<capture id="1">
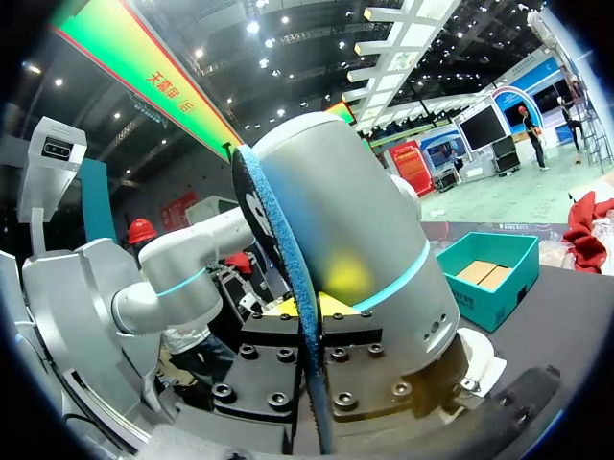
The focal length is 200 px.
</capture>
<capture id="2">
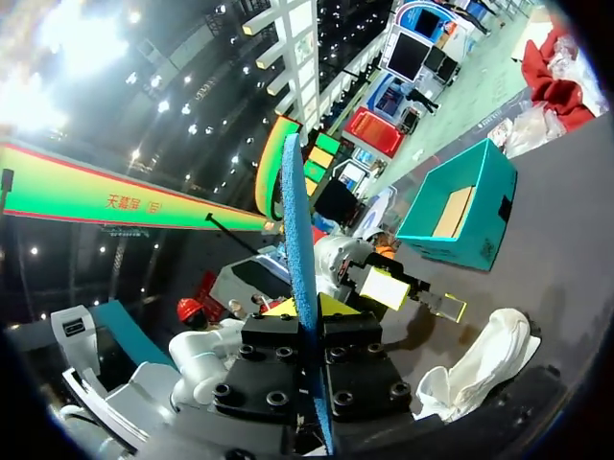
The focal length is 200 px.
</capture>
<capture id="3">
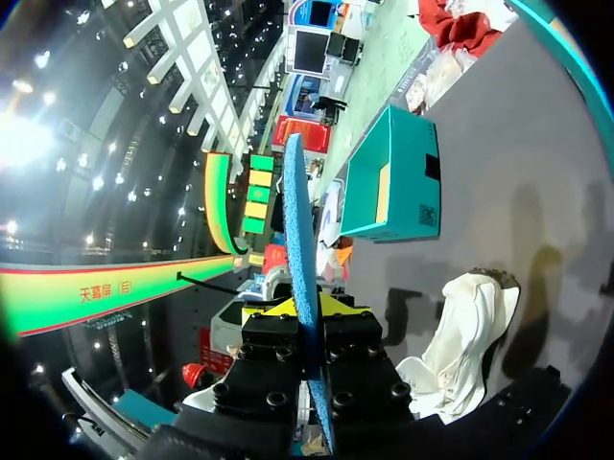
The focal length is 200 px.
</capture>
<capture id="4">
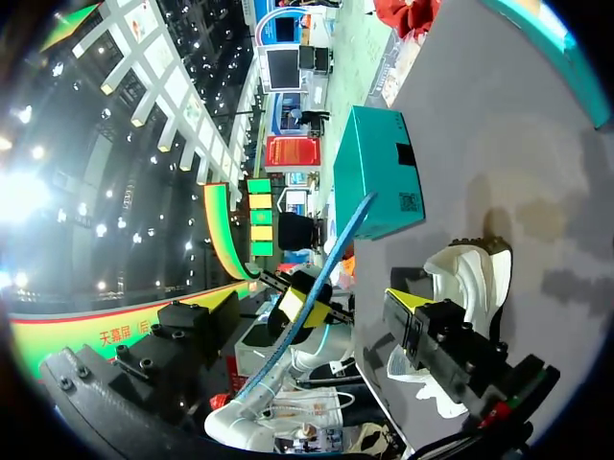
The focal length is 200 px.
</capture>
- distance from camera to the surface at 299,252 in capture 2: 0.09 metres
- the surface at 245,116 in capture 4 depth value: 8.32 metres
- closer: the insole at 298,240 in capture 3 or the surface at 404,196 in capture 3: the insole at 298,240 in capture 3
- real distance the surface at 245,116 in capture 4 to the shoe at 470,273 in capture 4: 10.07 metres
